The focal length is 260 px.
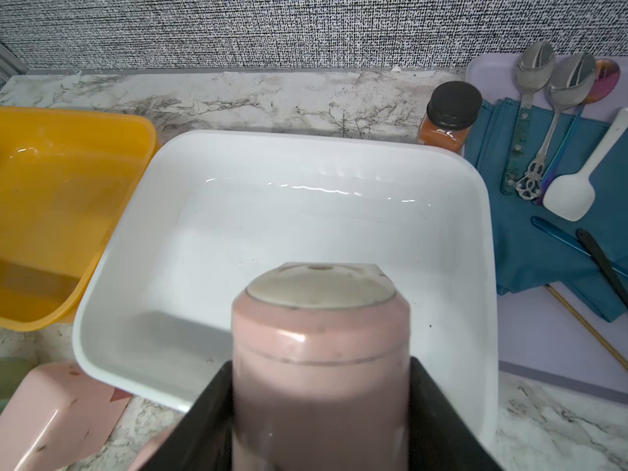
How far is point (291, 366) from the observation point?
0.063 metres

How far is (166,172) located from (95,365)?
19.7 cm

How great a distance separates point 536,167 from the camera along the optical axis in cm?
29.7

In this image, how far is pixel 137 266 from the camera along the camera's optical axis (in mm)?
298

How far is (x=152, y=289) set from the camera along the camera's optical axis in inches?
12.41

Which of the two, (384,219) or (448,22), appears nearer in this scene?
(384,219)

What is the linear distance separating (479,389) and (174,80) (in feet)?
1.960

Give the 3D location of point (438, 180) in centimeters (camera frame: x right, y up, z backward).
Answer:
(12.9, 5.4, -27.0)

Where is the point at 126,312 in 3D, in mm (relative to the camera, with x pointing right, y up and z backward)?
(-204, -78, -291)

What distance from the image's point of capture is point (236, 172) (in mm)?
347

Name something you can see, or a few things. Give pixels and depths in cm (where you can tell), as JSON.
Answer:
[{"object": "tabletop", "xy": [254, 94], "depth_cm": 43.0}, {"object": "white bin", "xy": [296, 138]}, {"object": "wall", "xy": [316, 32], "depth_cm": 41.8}, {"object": "pink sharpener", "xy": [320, 347], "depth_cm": 6.2}]

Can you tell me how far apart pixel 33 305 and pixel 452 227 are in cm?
51.2

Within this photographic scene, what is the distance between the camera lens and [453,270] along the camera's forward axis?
0.263 metres

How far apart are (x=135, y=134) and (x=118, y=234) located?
0.514 feet

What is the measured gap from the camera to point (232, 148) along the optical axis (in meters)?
0.316

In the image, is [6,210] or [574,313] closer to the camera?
[574,313]

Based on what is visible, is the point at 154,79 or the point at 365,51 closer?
the point at 365,51

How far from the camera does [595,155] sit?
28.4cm
